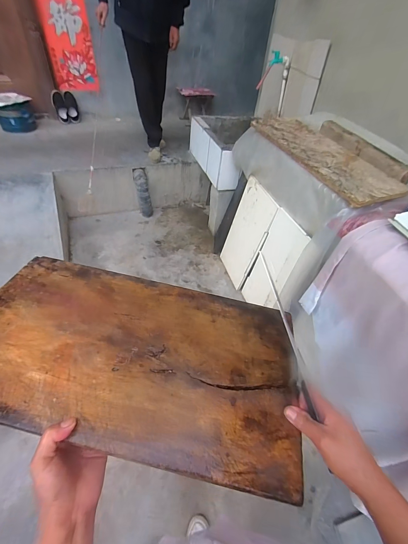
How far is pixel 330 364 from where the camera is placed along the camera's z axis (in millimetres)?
1014

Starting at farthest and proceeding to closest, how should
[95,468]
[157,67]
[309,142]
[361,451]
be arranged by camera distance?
[157,67], [309,142], [95,468], [361,451]

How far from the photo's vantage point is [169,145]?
2.275m

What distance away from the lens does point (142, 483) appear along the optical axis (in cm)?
101.7

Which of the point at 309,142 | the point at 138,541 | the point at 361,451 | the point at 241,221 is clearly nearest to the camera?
the point at 361,451

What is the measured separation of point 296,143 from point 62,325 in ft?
3.882

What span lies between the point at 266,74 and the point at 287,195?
1.193 meters

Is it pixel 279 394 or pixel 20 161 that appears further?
pixel 20 161

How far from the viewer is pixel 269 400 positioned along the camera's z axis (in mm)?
359

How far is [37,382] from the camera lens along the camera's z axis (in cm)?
34.7

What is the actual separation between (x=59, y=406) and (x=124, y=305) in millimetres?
169

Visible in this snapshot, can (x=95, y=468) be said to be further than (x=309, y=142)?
No

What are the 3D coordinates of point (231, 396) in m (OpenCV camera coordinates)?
(0.038, 0.171, 0.357)

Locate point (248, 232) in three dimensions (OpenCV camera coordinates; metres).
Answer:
(0.257, -0.231, 1.516)

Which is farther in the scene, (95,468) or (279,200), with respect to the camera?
(279,200)

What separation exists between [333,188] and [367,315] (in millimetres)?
463

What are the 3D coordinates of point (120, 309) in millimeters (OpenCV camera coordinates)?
(-141, 63, 443)

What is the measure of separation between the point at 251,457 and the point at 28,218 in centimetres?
183.6

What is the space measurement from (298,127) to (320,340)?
3.297ft

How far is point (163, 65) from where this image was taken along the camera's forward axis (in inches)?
71.01

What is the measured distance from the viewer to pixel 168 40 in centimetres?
171.1

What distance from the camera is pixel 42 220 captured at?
5.379 feet

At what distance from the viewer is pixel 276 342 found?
0.429 m
